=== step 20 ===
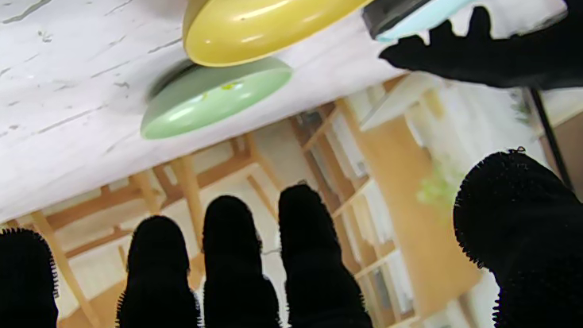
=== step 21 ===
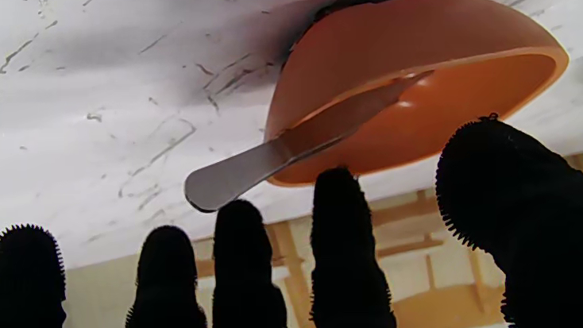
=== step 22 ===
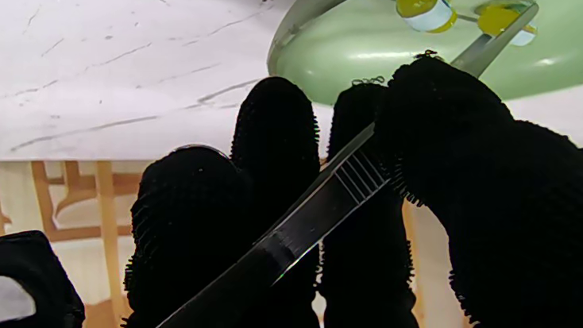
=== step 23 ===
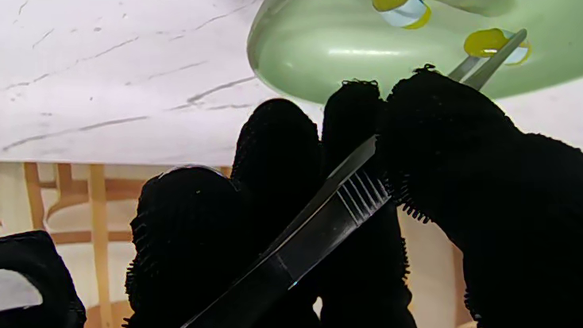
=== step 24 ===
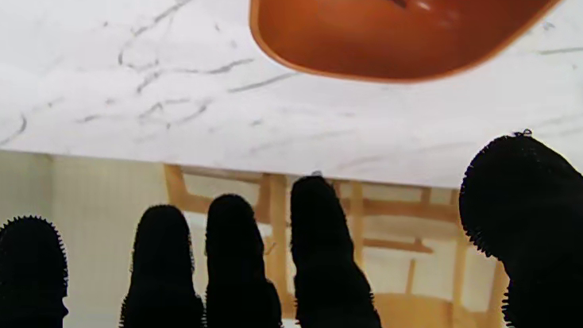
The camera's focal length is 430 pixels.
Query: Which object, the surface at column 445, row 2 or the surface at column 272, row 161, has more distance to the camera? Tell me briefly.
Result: The surface at column 272, row 161.
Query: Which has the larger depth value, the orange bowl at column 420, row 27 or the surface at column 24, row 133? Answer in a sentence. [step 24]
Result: The surface at column 24, row 133 sits farther back.
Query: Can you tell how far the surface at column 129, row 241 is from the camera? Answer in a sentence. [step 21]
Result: It's 36.9 cm away.
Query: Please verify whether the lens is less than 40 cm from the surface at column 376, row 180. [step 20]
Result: no
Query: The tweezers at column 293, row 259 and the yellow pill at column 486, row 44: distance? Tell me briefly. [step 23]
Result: Just about 8.2 cm.
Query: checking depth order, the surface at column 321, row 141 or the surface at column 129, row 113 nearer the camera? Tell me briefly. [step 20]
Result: Closer: the surface at column 129, row 113
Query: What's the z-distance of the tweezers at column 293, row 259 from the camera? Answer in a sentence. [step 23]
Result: It's 9.4 cm away.
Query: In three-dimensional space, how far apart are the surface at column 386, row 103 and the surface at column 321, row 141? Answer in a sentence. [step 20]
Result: My estimate is 15.1 cm.
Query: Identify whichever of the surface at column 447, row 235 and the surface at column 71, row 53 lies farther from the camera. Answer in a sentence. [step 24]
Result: The surface at column 447, row 235 is the farther one.
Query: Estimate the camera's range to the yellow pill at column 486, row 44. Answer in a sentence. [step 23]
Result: I'd say 12.4 cm.
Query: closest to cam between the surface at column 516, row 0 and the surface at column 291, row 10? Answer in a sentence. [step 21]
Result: Pretty sure it's the surface at column 291, row 10.
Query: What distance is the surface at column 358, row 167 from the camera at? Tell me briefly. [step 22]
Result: Around 9.7 cm.
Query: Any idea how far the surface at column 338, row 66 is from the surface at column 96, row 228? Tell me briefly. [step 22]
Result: Estimated: 33.8 cm.
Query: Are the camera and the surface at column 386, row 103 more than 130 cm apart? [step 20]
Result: no
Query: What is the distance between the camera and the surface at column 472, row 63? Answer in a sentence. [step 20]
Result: That's 30.1 cm.
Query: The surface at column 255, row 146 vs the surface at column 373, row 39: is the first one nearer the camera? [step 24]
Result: no
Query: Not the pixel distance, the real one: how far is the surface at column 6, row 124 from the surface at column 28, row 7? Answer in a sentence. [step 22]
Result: The distance is about 12.9 cm.
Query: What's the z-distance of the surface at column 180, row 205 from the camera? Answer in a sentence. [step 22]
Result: The depth is 8.5 cm.
